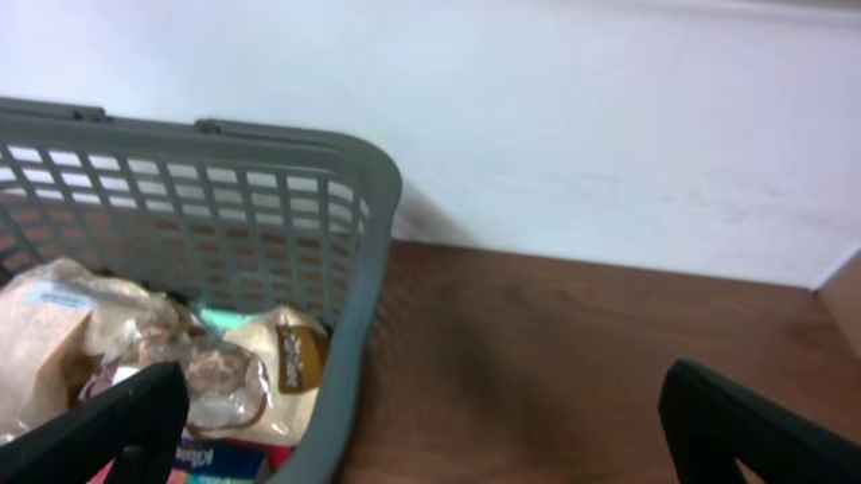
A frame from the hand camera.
Is the basket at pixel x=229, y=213 positioned less than 49 centimeters from the arm's fingertips? Write 1 for yes and 0 for no.
Answer:
1
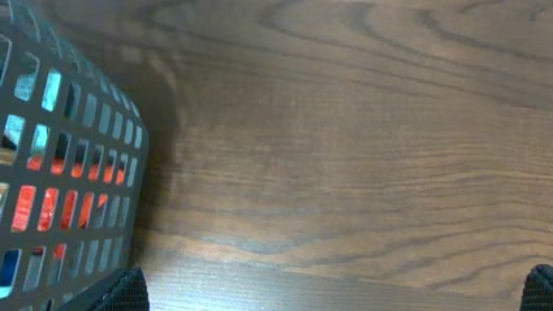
Is the basket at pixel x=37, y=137 positioned less than 10 centimeters from the arm's fingertips? Write 1 for yes and 0 for no.
Answer:
0
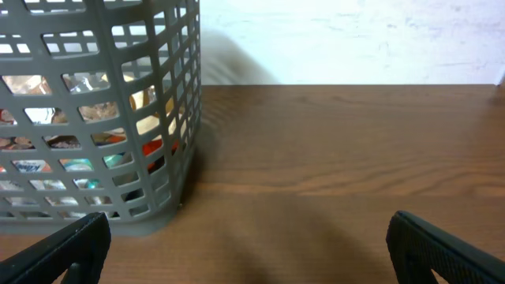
Is the basket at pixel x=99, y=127 positioned less than 6.3 centimeters from the arm's fingertips? Write 1 for yes and 0 for no.
Answer:
0
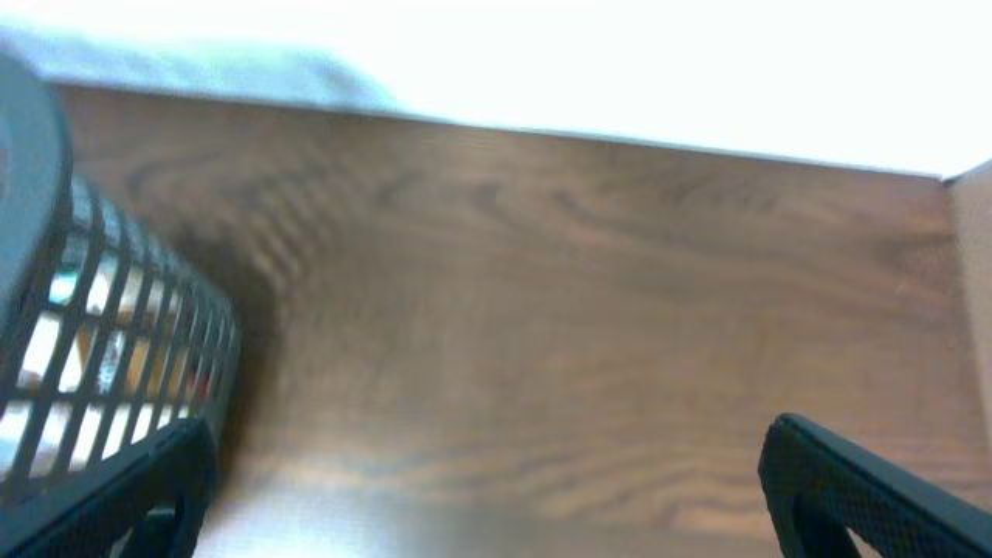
Is the basket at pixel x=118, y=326 positioned less than 16 centimeters from the arm's fingertips? Write 1 for yes and 0 for no.
Answer:
0
